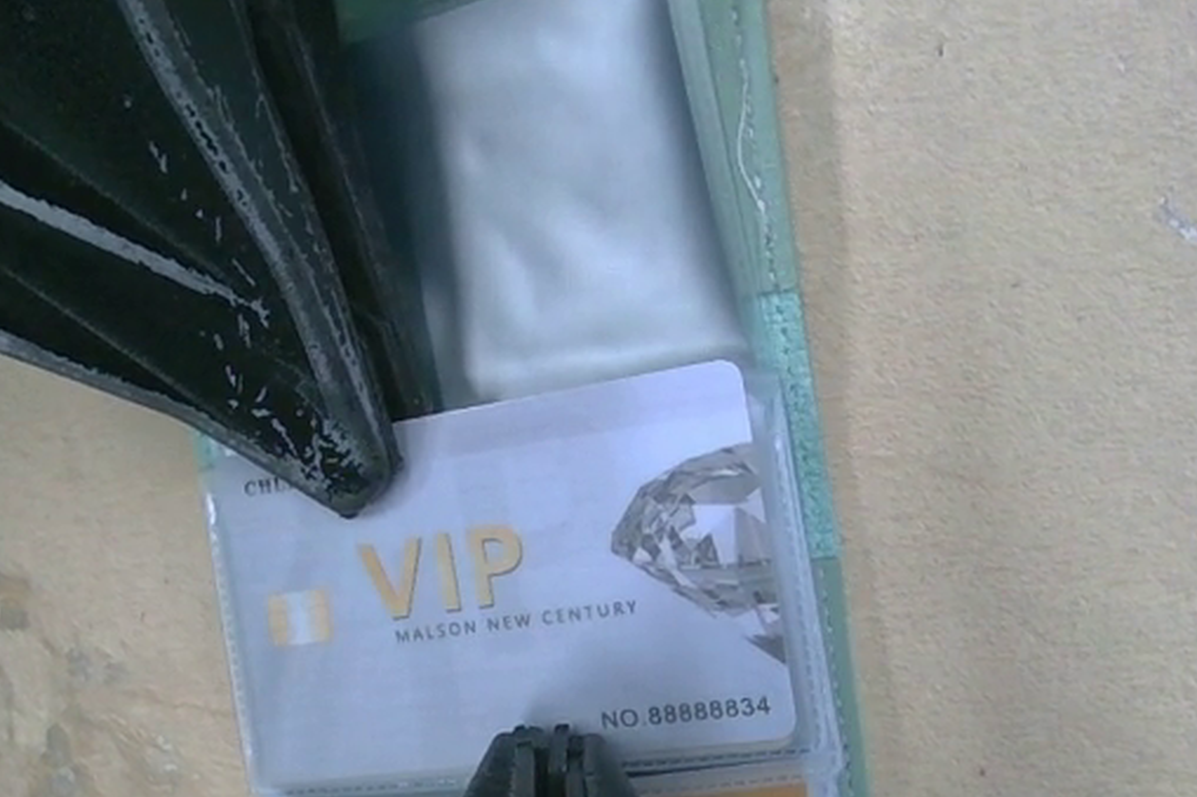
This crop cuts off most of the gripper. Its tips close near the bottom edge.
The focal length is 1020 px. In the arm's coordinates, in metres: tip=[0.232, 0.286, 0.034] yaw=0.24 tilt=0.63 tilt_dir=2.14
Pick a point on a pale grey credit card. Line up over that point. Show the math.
Pale grey credit card: at (546, 591)
Going straight down, the gripper lands at: (593, 710)
Error right in the picture ≈ -0.003 m
Error up in the picture ≈ 0.025 m
Picture right, in the arm's axes = (cos(yaw), sin(yaw)) = (cos(0.24), sin(0.24)) = (0.971, 0.238)
Picture up, in the arm's axes = (-sin(yaw), cos(yaw)) = (-0.238, 0.971)
Move = error right × picture right + error up × picture up = -0.003 × (0.971, 0.238) + 0.025 × (-0.238, 0.971) = (-0.009, 0.024) m
Goal = tip + move = (0.232, 0.286) + (-0.009, 0.024) = (0.223, 0.310) m
Length of the move = √((-0.009)² + 0.024²) = 0.026 m
Lined up already (within 0.02 m)? 0.026 ≥ 0.02, so no
